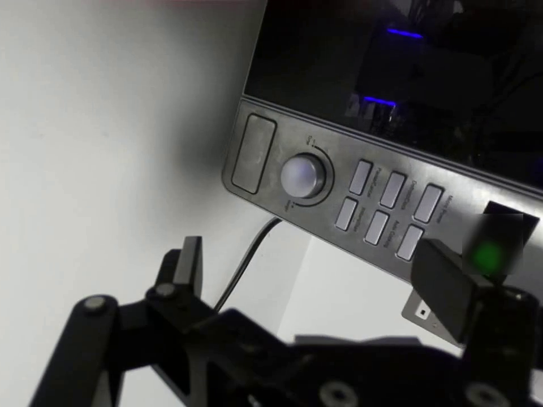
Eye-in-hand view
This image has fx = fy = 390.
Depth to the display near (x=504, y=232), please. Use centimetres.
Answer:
It's about 22.7 centimetres away.
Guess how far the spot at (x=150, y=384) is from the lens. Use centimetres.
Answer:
39.1 centimetres or so.
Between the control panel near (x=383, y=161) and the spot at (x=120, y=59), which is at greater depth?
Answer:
the control panel near (x=383, y=161)
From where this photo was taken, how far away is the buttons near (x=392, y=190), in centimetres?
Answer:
It's about 25.3 centimetres away.
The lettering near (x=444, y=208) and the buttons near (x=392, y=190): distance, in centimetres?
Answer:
Close to 3.1 centimetres.
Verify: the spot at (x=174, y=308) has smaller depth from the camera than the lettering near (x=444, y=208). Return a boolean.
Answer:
true
